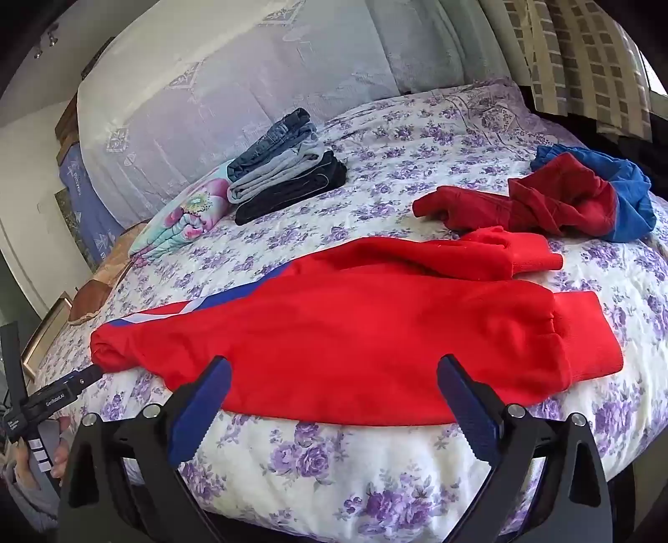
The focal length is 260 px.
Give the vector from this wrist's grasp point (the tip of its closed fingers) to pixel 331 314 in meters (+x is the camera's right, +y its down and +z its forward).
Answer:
(-0.005, -0.011, 0.092)

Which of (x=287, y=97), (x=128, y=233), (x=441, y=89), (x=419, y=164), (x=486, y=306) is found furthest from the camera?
(x=128, y=233)

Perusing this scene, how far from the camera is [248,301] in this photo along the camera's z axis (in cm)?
25.7

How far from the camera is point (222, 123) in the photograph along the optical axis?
782 mm

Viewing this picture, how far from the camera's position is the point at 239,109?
0.754 metres

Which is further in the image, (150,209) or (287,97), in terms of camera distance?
(150,209)

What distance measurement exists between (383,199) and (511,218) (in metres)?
0.240

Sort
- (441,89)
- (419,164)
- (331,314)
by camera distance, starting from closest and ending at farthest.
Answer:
(331,314)
(419,164)
(441,89)

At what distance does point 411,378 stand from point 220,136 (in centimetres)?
105.2

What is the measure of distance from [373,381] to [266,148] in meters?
0.564

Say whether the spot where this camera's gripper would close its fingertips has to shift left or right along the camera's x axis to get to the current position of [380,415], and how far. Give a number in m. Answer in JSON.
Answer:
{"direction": "right", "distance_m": 0.027}

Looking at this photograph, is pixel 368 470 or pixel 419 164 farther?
pixel 419 164

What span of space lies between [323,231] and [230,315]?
0.669 feet

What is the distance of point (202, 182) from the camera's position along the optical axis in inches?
29.83

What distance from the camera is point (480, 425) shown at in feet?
0.224

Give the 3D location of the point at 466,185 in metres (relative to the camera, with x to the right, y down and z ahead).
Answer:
(0.221, -0.169, 0.374)

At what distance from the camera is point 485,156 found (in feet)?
1.481

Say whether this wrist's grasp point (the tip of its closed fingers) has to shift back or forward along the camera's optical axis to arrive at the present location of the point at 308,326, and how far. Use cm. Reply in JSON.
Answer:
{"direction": "forward", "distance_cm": 9.1}

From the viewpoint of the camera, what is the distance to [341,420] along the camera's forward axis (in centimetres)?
15.2

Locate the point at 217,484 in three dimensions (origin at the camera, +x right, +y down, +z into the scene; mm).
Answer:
(-91, 154, 138)

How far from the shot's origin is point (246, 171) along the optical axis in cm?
56.5

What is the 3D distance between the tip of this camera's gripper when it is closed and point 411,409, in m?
0.061

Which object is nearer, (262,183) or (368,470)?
(368,470)

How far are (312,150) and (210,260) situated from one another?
32.8cm

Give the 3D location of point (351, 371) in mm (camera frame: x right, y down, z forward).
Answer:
(11, 63, 180)

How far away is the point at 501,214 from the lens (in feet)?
0.726

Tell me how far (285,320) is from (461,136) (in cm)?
66.7
